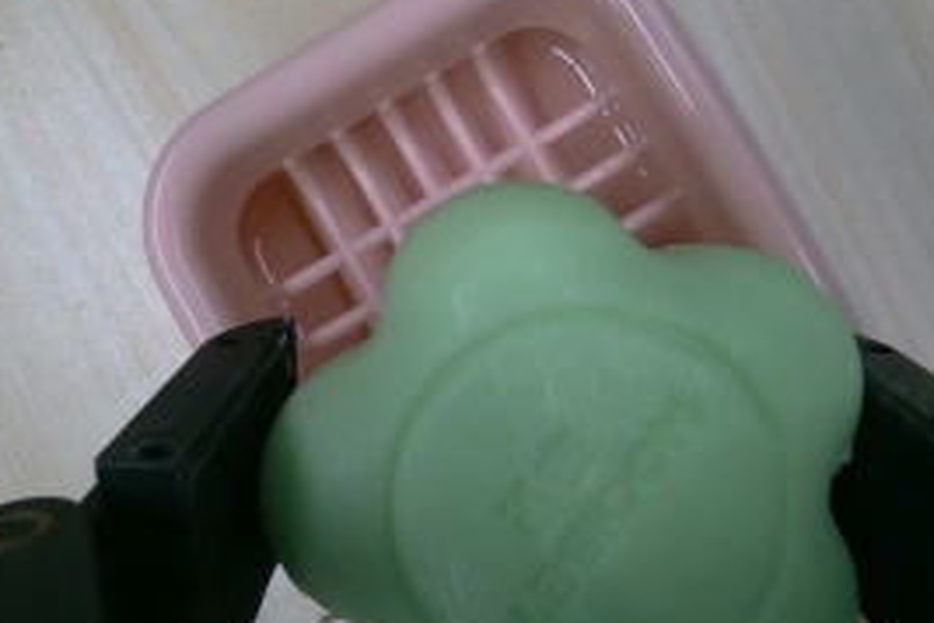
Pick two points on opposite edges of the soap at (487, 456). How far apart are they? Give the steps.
True size ≈ 5.8 cm
Endpoints: (267, 456), (841, 456)
Apparent size = 841 - 267 = 574 px
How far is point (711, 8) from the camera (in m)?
0.14
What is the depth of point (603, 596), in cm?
6.9
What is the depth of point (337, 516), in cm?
7.3
